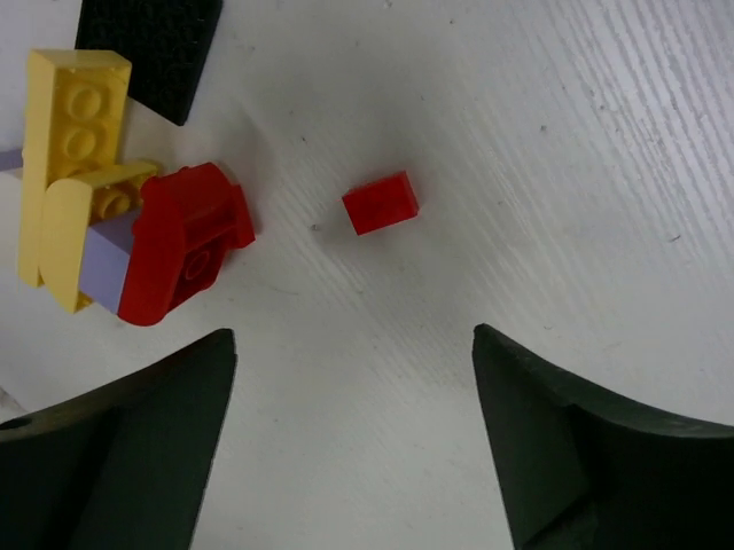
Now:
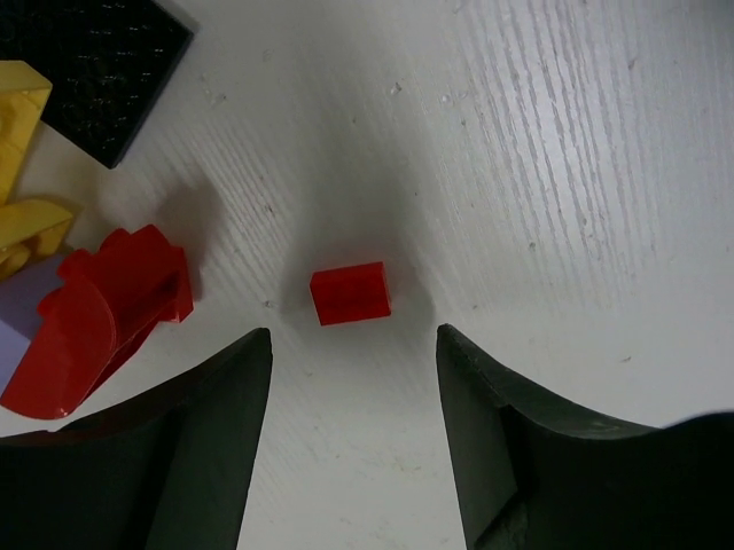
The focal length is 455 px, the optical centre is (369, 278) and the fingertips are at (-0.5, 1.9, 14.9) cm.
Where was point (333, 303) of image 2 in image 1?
[365, 212]
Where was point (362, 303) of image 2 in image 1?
[389, 208]
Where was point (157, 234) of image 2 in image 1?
[215, 169]
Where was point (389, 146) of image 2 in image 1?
[390, 59]
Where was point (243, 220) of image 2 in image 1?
[284, 154]
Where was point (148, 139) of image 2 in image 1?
[203, 96]
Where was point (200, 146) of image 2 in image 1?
[241, 94]
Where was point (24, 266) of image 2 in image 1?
[128, 210]
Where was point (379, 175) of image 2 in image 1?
[387, 89]
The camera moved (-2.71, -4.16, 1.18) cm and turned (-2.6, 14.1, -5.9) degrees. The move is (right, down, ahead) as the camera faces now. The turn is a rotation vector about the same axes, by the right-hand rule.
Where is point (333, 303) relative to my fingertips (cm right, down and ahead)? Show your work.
Same point in image 1: (365, 212)
Lens distortion: small
Without the rotation = (365, 212) rotated by (2.6, -14.1, 5.9) degrees = (258, 182)
Shift in y = 182 - 303 = -121 px
Pixels from centre = 182 - 278 = -96 px
Depth = (focal length × move down - pixels from centre × move ahead) / shift = (455 × (-4.16) - (-96) × 1.18) / (-121) = (-1892.8 - (-113.28)) / (-121) = -1779.52 / (-121) = 14.7 cm
Right of the camera = (x - centre x) × depth / focal length = (333 - 369) × 14.7 / 455 = -1.2 cm
Down from the camera = (y - centre y) × depth / focal length = (303 - 278) × 14.7 / 455 = 0.8 cm
From the fingertips = (right, down, depth) - fingertips = (-1.2, 0.8, 14.7) - (-0.5, 1.9, 14.9) = (-0.7, -1.1, -0.2) cm
Between the fingers? maybe
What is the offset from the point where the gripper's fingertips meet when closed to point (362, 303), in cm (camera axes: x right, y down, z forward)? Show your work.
Same point in image 1: (389, 208)
Lens distortion: small
Without the rotation = (389, 208) rotated by (2.6, -14.1, 5.9) degrees = (284, 182)
Shift in y = 182 - 303 = -121 px
Pixels from centre = 182 - 278 = -96 px
Depth = (focal length × move down - pixels from centre × move ahead) / shift = (455 × (-4.16) - (-96) × 1.18) / (-121) = (-1892.8 - (-113.28)) / (-121) = -1779.52 / (-121) = 14.7 cm
Right of the camera = (x - centre x) × depth / focal length = (362 - 369) × 14.7 / 455 = -0.2 cm
Down from the camera = (y - centre y) × depth / focal length = (303 - 278) × 14.7 / 455 = 0.8 cm
From the fingertips = (right, down, depth) - fingertips = (-0.2, 0.8, 14.7) - (-0.5, 1.9, 14.9) = (0.3, -1.1, -0.2) cm
Between the fingers? maybe
